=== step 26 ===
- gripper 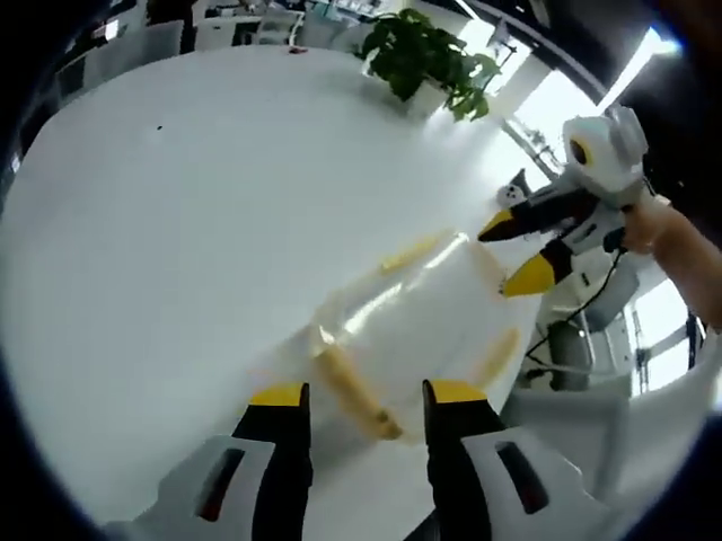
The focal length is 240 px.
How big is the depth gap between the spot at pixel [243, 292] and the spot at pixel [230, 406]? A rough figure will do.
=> about 4 cm
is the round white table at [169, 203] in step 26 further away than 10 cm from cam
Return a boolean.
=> true
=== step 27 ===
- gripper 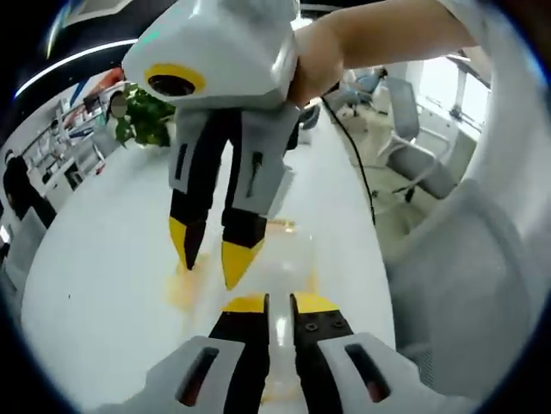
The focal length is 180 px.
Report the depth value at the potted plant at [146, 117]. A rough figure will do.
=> about 39 cm
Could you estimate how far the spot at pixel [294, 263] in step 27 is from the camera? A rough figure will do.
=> about 24 cm
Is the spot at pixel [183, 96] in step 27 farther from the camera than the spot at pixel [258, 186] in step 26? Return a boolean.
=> false
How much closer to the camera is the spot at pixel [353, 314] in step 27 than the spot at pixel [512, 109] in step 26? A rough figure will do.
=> 322 cm
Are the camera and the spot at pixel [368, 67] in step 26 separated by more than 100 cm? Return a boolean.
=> false
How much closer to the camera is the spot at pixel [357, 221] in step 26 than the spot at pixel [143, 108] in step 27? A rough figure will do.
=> 9 cm
